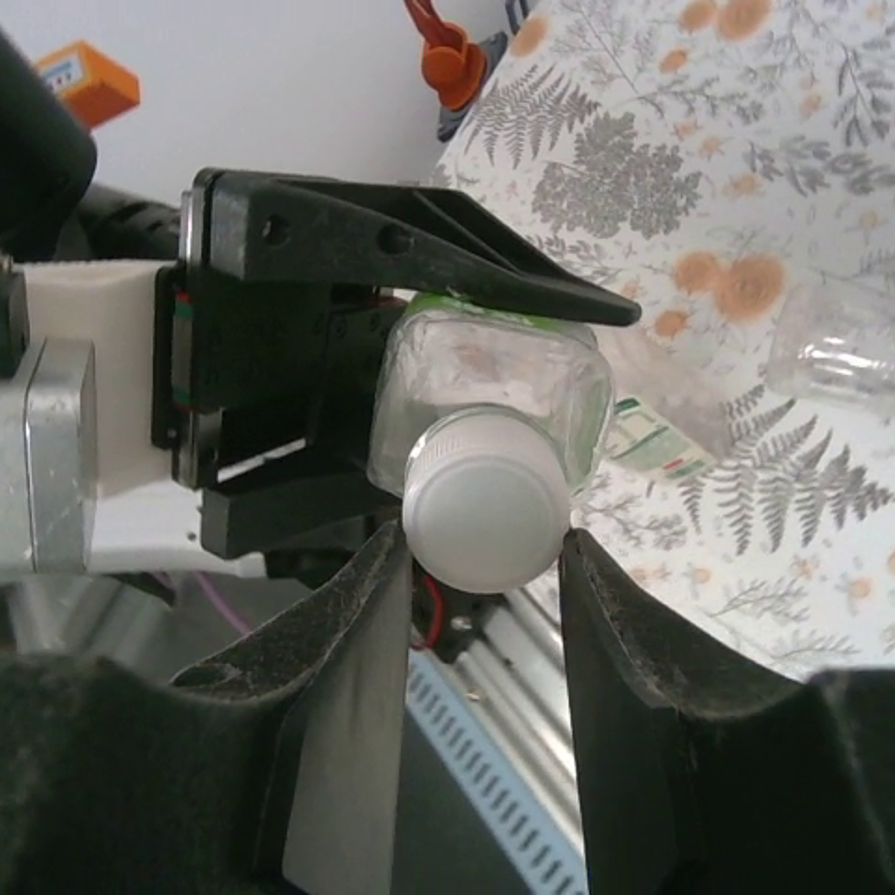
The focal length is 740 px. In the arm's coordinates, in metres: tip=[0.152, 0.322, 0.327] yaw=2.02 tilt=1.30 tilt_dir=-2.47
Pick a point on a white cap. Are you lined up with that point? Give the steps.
White cap: at (485, 500)
Going straight down, the gripper lands at: (862, 647)
Offset right in the picture: about 0.002 m
Offset up in the picture: about 0.007 m
Picture right, in the arm's axes = (cos(yaw), sin(yaw)) = (cos(2.02), sin(2.02)) = (-0.434, 0.901)
Picture up, in the arm's axes = (-sin(yaw), cos(yaw)) = (-0.901, -0.434)
Move = offset right * picture right + offset up * picture up = 0.002 * (-0.434, 0.901) + 0.007 * (-0.901, -0.434) = (-0.007, -0.001) m
Goal = tip + move = (0.152, 0.322) + (-0.007, -0.001) = (0.145, 0.321) m
Length of the move = sqrt((-0.007)^2 + (-0.001)^2) = 0.007 m
Lined up (within 0.02 m)? 0.007 < 0.02, so yes
